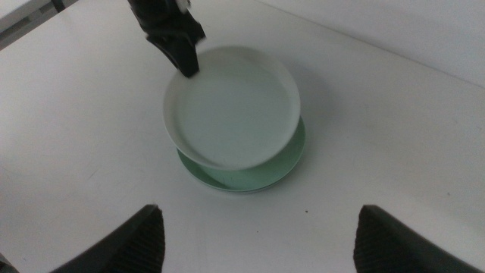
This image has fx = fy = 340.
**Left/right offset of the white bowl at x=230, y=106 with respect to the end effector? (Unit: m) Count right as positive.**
-0.023

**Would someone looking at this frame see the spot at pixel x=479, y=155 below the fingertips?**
no

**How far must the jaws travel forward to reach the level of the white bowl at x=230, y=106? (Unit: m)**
0.370

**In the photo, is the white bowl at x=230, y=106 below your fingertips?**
no

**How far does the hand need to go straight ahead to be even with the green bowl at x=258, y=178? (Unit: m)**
0.317

